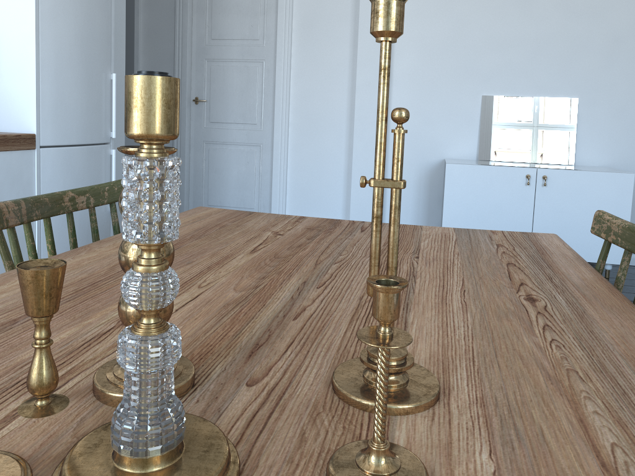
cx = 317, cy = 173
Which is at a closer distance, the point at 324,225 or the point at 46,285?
the point at 46,285

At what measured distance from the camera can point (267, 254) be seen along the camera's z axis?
3.69 ft

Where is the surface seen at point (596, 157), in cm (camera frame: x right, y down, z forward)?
(210, -12, 412)

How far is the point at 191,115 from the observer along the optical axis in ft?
15.9

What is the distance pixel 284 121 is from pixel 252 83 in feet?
1.50

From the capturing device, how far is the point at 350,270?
103cm

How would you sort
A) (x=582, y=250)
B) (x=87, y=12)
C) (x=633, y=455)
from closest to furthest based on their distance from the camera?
(x=633, y=455)
(x=87, y=12)
(x=582, y=250)

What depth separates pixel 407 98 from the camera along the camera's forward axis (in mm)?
4378

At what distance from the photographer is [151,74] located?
38 cm

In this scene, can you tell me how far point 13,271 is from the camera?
3.01 ft

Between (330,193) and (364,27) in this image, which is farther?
(330,193)

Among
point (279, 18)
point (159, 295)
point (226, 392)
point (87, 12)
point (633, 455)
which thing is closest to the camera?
point (159, 295)

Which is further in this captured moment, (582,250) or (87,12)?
(582,250)

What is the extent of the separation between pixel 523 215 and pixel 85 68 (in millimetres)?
2881

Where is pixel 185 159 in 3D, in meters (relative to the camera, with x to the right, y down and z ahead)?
(-1.16, -0.12, 4.80)

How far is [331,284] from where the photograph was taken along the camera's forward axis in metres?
0.94

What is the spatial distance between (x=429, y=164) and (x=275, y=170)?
1279mm

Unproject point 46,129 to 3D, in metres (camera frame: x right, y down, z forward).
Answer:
(-1.29, -0.20, 2.59)

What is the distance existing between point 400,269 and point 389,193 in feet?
11.3

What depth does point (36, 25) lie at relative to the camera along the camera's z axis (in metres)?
2.50

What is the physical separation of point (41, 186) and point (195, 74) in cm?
241

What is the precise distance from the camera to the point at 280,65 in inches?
179

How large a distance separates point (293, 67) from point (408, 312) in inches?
154
